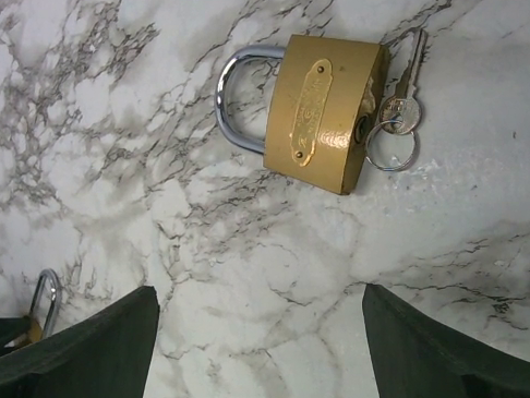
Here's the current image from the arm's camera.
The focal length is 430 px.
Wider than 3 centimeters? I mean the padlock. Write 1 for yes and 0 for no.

1

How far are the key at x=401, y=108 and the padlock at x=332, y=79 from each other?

3.4 centimeters

